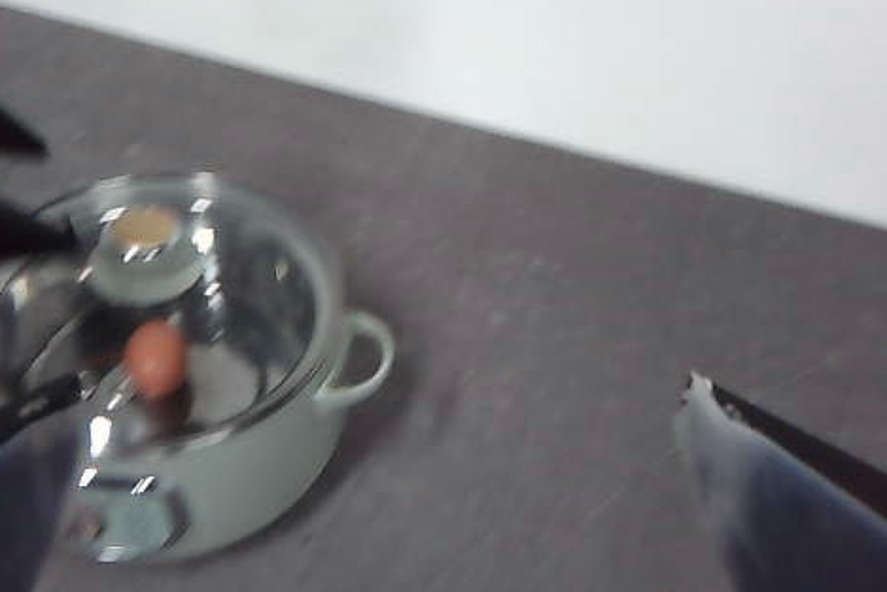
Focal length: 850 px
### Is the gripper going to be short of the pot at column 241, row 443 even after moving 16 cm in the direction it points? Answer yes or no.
yes

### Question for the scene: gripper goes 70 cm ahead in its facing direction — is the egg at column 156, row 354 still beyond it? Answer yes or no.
no

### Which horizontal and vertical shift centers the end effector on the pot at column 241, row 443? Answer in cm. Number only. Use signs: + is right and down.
(-8.1, 21.0)

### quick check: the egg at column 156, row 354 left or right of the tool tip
left

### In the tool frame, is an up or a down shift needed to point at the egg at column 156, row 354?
down

